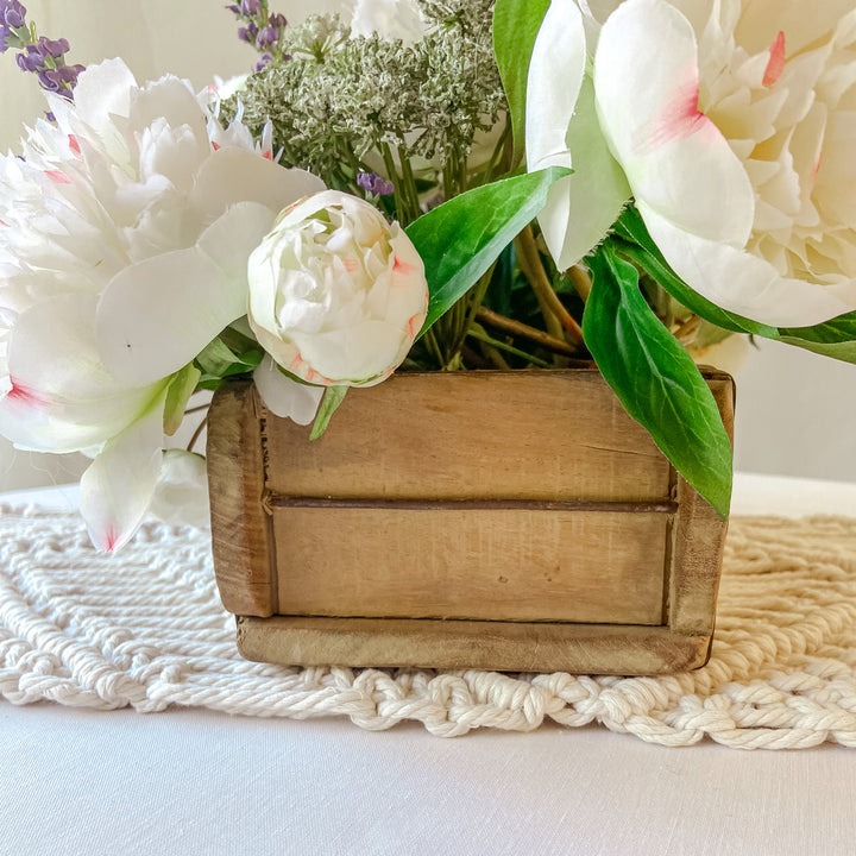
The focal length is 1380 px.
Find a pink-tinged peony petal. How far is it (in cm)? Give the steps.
Pixel: (180, 297)
Opposite edges: (108, 366), (272, 212)
Size in pixels = √((272 − 108)² + (366 − 212)²) = 225 px
Real size ≈ 5.3 cm
Distance from the camera = focal length × real size ÷ size in pixels = 1380 × 5.3 ÷ 225 = 32.5 cm
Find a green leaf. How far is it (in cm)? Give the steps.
Pixel: (656, 378)
Opposite edges: (590, 259), (728, 509)
Size in pixels = √((728 − 590)² + (509 − 259)²) = 286 px
Real size ≈ 7.1 cm
Distance from the camera = focal length × real size ÷ size in pixels = 1380 × 7.1 ÷ 286 = 34.3 cm
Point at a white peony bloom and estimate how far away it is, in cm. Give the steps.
Pixel: (335, 293)
Opposite edges: (319, 193), (354, 385)
Size in pixels = √((354 − 319)² + (385 − 193)²) = 195 px
Real size ≈ 4.5 cm
Distance from the camera = focal length × real size ÷ size in pixels = 1380 × 4.5 ÷ 195 = 31.8 cm
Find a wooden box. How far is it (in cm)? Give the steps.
Pixel: (461, 529)
Opposite edges: (212, 511), (722, 547)
Size in pixels = √((722 − 212)² + (547 − 511)²) = 511 px
Real size ≈ 14.2 cm
Distance from the camera = focal length × real size ÷ size in pixels = 1380 × 14.2 ÷ 511 = 38.3 cm
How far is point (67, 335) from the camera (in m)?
0.329
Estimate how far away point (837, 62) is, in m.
0.312
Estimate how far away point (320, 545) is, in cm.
39.2
